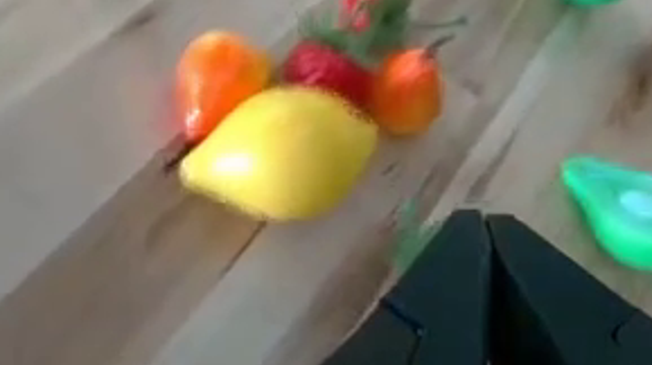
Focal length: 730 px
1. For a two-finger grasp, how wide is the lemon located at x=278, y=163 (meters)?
0.048 meters.
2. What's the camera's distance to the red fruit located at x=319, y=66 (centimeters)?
25.4 centimeters.
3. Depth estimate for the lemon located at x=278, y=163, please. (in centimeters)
22.2 centimeters.
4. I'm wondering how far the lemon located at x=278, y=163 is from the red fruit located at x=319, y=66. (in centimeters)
4.7 centimeters.
